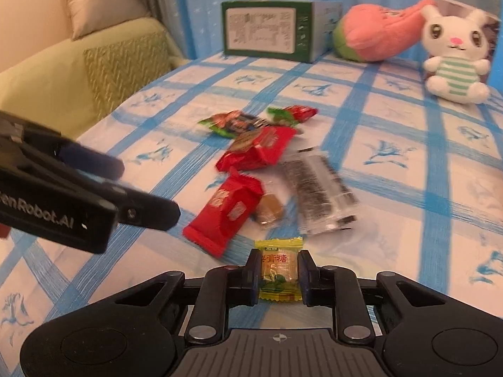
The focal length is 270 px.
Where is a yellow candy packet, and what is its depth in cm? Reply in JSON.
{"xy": [279, 281], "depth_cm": 13.1}
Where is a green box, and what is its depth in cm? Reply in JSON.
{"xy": [261, 28], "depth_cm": 45.0}
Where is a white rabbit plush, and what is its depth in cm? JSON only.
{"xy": [457, 44], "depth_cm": 30.6}
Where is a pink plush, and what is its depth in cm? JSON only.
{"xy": [377, 32], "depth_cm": 41.0}
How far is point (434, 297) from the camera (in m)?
0.07
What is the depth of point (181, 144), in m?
0.28
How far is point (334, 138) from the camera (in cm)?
28.3
